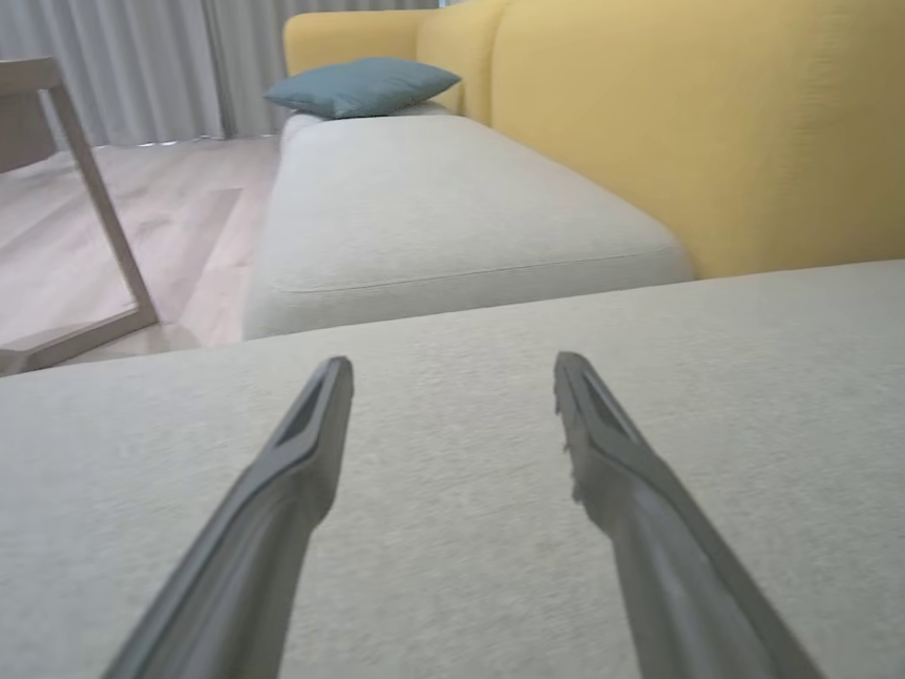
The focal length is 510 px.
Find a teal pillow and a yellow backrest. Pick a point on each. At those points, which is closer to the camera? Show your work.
Teal pillow: at (370, 86), depth ≈ 153.2 cm
Yellow backrest: at (761, 81), depth ≈ 56.2 cm
Compare the depths: 56.2 < 153.2
Closer: yellow backrest
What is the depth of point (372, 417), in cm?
29.4
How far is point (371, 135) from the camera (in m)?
1.16
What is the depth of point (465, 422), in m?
0.29
